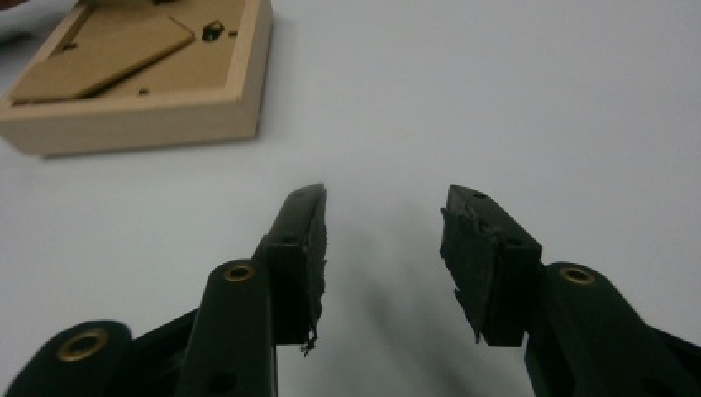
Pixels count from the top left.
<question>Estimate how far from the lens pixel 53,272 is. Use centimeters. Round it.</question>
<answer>15 cm</answer>
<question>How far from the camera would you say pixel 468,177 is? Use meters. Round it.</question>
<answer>0.16 m</answer>
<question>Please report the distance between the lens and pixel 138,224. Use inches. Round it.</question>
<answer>6 in</answer>
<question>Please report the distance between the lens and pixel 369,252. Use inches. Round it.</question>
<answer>6 in</answer>
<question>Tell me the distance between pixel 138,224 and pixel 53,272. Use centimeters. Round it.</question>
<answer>4 cm</answer>
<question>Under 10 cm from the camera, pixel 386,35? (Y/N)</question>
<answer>N</answer>
